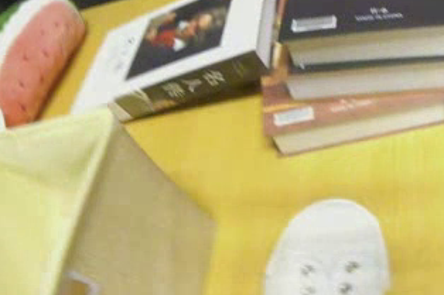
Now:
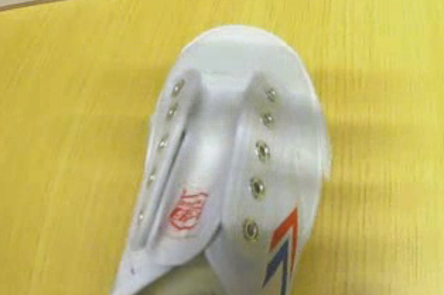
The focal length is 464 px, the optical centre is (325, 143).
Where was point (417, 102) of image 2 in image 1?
out of view
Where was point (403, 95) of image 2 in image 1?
out of view
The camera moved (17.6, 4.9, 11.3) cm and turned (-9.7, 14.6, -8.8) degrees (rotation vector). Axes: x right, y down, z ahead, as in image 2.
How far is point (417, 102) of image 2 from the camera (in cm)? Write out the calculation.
Same point in image 1: out of view, so can't triangulate
Depth ~ 28.0 cm
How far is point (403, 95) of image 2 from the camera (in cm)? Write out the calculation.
Same point in image 1: out of view, so can't triangulate
Depth ~ 28.2 cm
